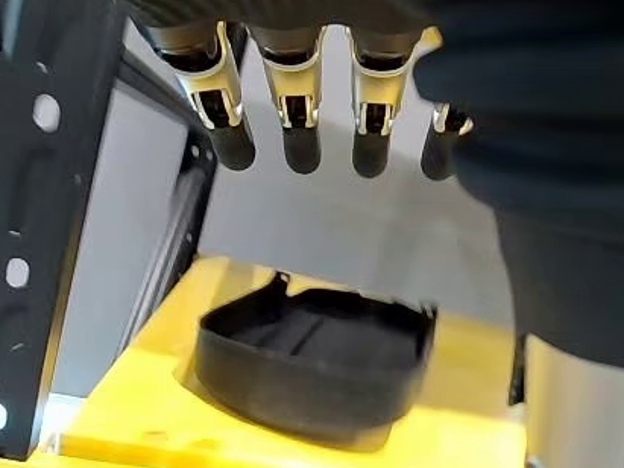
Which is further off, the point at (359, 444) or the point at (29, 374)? the point at (359, 444)
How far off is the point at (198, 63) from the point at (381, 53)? ~2.2 inches
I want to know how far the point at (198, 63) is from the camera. ~5.9 inches
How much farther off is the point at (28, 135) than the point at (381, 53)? ~1.3 inches
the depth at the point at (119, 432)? ~8.0 inches
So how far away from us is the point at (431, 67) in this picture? ~2.5 inches
